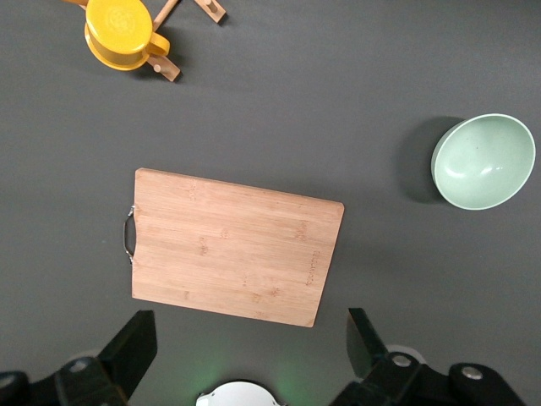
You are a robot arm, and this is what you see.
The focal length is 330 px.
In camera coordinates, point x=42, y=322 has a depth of 620 millimetres.
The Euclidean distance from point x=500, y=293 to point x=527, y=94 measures 337 millimetres.
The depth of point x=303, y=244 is 541 millimetres.
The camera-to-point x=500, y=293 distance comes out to 576 millimetres.
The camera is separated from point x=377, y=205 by 529 millimetres.
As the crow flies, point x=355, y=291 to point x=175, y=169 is 372 millimetres.
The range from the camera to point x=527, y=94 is 470 millimetres.
